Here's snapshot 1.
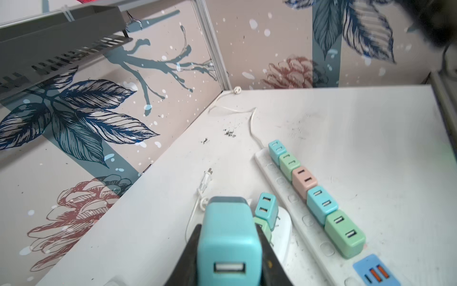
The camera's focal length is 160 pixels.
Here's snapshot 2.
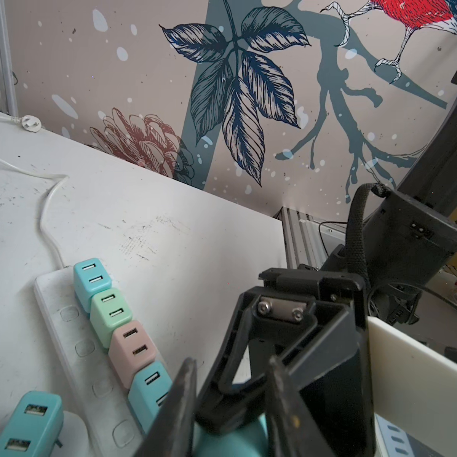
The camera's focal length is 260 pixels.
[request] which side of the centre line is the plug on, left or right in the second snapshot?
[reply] Left.
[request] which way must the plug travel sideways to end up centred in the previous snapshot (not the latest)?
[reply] Left.
